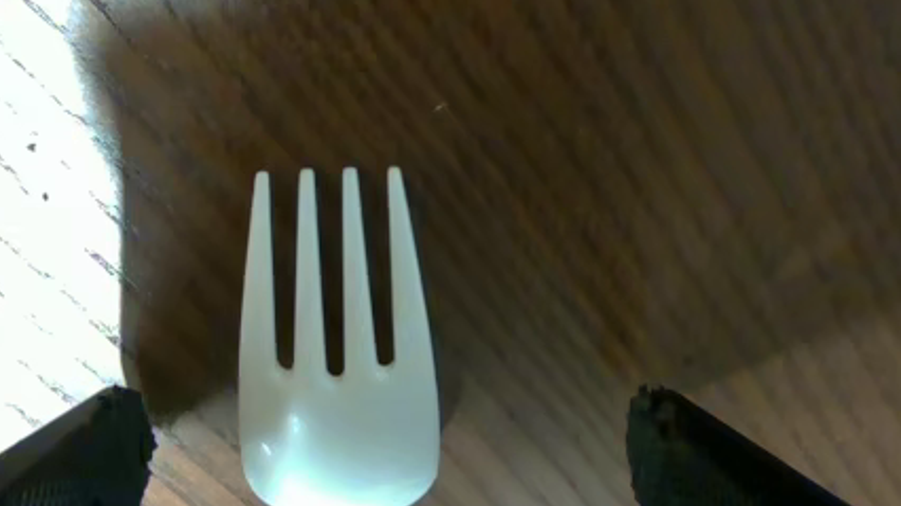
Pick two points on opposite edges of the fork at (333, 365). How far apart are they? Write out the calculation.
Actual size ≈ 2.4 cm
Edges: (240, 365), (432, 365)
Size in the image = 432 − 240 = 192 px
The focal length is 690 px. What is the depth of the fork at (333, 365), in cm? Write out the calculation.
Distance from the camera = focal length × actual size / size in the image = 690 × 2.4 / 192 = 8.6 cm
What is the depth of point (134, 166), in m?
0.082
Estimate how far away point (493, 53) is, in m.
0.077
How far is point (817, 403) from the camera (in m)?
0.104
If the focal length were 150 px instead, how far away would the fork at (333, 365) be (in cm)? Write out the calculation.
Distance from the camera = focal length × actual size / size in the image = 150 × 2.4 / 192 = 1.9 cm
